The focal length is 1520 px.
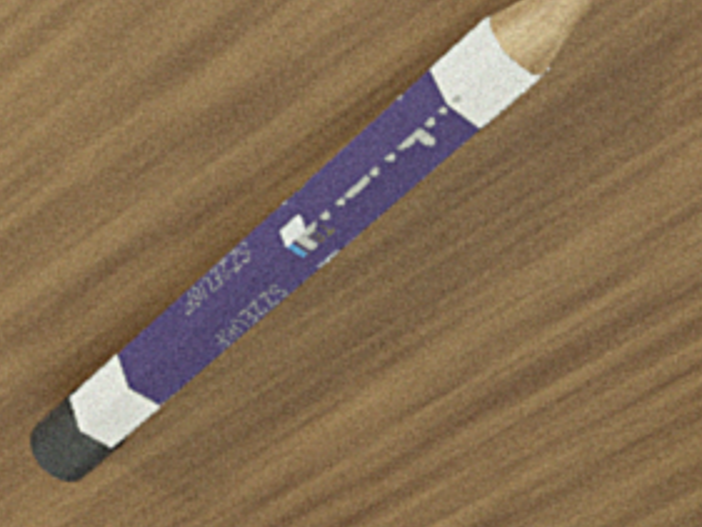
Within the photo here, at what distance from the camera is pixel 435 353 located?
18.8cm

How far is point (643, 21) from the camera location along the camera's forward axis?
0.155 meters

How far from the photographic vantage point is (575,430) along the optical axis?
19.6 cm

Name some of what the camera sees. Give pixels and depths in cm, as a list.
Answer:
- pencil (318, 221): 16.3 cm

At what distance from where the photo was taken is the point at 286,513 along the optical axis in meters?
0.209
